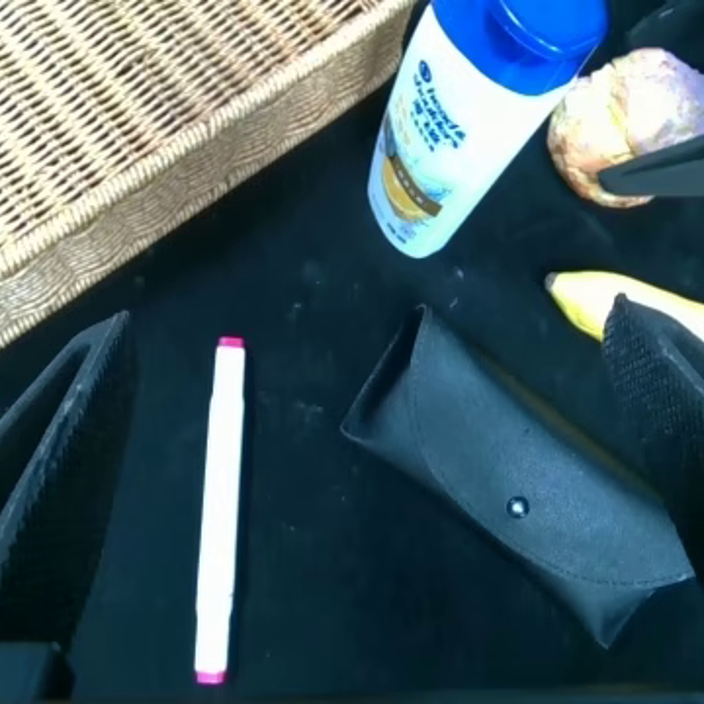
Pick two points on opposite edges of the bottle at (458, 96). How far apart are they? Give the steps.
Physical size ≈ 5.4 cm
Opposite edges: (403, 59), (524, 142)
Apparent size = √((524 − 403)² + (142 − 59)²) = 147 px
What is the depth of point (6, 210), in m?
0.305
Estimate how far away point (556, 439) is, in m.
0.278
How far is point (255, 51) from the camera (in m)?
0.336
